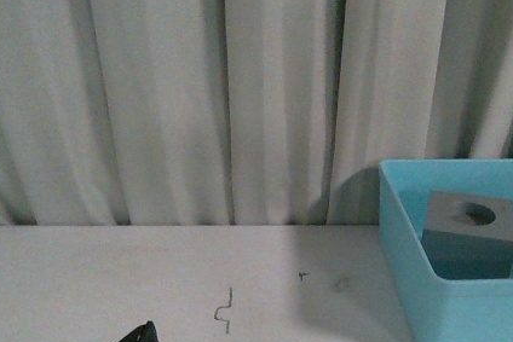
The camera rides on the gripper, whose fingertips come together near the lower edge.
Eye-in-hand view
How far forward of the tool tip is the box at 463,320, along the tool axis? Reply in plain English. Counting only the direction the gripper points, the box at 463,320 is ahead of the jaw tips by 228 mm.
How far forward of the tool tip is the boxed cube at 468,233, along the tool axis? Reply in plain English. Counting only the direction the gripper points, the boxed cube at 468,233 is ahead of the jaw tips by 325 mm.
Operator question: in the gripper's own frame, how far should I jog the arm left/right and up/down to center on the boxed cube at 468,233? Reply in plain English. The in-plane displacement from the gripper axis to the boxed cube at 468,233 amounts to 154 mm right and 169 mm down.
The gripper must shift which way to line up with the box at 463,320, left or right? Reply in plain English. To reach the box at 463,320, the hand has to go right.
